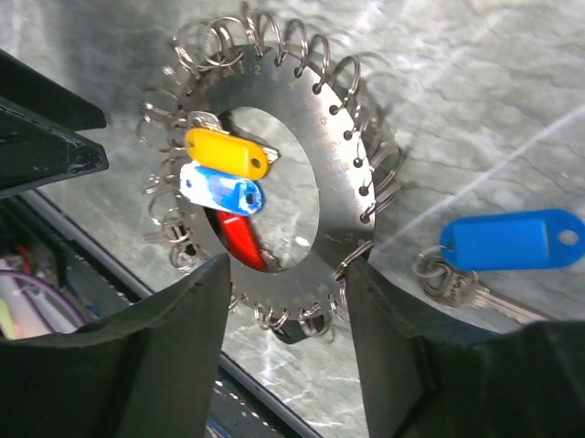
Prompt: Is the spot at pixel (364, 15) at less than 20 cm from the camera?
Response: yep

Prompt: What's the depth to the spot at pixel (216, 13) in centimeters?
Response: 16.9 cm

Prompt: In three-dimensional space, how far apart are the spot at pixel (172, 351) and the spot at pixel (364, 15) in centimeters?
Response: 13.1 cm

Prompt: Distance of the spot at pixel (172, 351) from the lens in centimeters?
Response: 8.4 cm

